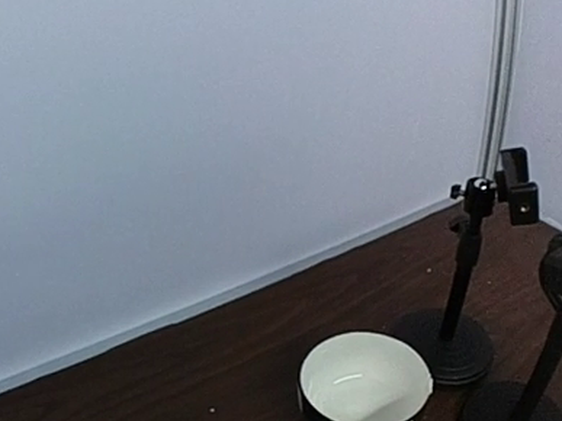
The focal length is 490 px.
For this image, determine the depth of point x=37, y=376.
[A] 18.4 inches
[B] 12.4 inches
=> A
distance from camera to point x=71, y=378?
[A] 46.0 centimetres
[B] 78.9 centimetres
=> A
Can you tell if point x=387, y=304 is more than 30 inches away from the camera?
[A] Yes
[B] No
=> B
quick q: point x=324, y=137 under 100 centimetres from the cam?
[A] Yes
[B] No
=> A
